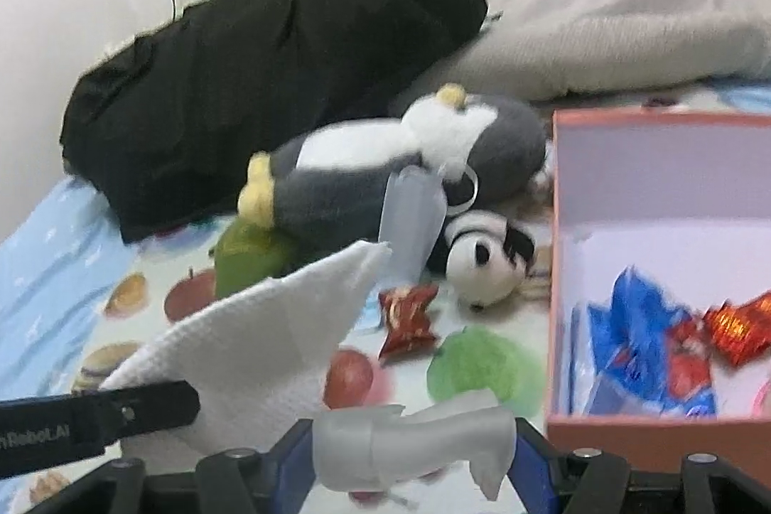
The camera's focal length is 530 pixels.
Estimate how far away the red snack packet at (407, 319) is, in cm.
45.8
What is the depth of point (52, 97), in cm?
145.1
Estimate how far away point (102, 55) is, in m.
1.674
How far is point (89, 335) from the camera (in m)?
0.546
